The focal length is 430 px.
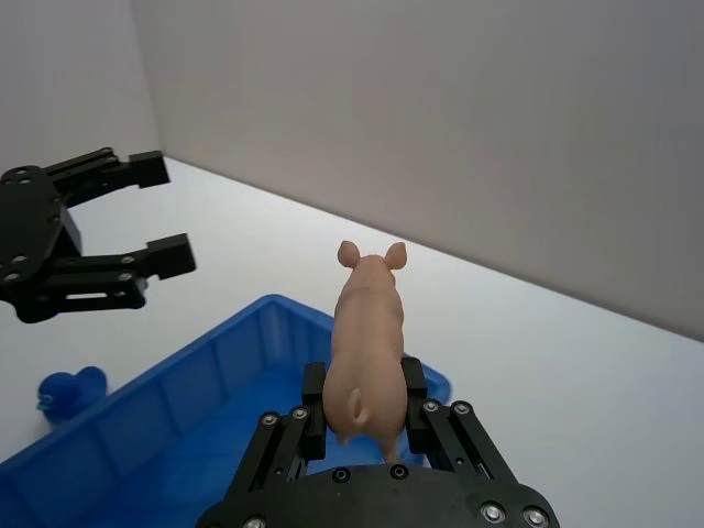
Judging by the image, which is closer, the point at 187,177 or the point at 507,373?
the point at 507,373

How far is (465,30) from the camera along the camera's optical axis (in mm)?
450

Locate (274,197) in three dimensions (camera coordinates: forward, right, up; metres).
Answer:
(0.718, -0.125, 0.111)

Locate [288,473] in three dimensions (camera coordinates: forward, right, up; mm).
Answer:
(121, -17, -59)

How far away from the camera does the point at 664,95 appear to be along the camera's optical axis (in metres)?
0.368

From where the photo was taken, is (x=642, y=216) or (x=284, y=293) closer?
(x=642, y=216)

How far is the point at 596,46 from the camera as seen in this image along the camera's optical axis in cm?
38.5

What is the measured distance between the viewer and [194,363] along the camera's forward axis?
1.055 feet

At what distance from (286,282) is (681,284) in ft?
1.355

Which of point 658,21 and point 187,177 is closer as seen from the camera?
point 658,21

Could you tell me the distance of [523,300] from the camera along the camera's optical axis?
1.590ft

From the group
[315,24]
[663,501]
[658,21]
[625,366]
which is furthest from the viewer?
[315,24]

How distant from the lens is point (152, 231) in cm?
62.7

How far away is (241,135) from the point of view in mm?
741

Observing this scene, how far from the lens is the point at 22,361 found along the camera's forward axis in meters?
0.412

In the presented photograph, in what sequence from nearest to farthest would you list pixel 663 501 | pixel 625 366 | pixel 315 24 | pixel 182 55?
pixel 663 501
pixel 625 366
pixel 315 24
pixel 182 55

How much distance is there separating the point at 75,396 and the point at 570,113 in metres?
0.506

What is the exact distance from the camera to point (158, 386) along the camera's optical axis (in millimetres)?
302

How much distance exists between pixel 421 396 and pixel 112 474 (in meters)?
0.251

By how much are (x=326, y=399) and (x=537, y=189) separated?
1.335 ft

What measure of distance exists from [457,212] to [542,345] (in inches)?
7.86

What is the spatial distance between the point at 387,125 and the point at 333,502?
516 mm

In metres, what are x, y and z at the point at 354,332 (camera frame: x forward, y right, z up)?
(0.163, 0.002, -0.026)
